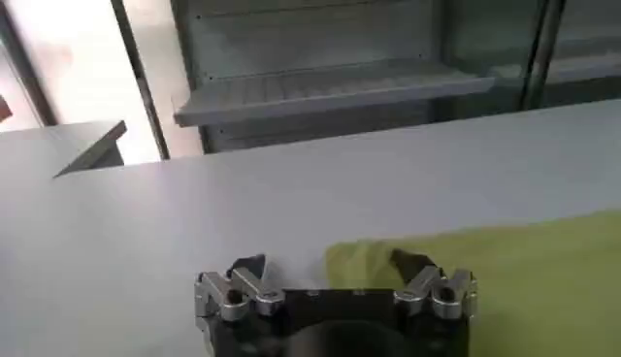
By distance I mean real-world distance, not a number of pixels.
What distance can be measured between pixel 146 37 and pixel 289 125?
0.607m

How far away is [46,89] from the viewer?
4.348 ft

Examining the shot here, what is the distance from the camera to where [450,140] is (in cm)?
36.3

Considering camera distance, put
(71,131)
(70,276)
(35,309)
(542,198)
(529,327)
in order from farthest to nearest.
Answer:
(71,131) > (542,198) > (70,276) > (35,309) > (529,327)

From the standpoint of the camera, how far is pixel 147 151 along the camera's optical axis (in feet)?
4.736

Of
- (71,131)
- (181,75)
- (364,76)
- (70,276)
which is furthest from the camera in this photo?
(181,75)

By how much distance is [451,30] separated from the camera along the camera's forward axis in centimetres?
108.5

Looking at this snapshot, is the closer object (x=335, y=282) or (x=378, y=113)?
(x=335, y=282)

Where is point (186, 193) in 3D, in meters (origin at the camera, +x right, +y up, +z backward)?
(-0.120, -0.011, -0.307)

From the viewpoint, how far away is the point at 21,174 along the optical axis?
1.221ft

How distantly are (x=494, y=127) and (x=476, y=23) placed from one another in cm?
75.9

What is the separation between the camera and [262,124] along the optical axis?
4.065 ft

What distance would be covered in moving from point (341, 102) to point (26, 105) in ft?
4.558

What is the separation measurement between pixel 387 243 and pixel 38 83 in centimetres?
166.7

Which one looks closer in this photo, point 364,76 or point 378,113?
point 364,76

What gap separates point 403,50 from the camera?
120.4cm

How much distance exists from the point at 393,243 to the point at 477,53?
0.976 metres

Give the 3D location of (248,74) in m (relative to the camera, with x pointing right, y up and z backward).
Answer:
(-0.225, 0.388, -1.147)

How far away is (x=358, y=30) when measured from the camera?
114.9cm

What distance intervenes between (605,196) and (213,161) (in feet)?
1.193

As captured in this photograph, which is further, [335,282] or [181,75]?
[181,75]

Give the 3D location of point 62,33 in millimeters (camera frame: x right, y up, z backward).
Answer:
(-968, 579, -1236)

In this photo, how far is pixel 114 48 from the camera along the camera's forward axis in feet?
4.205
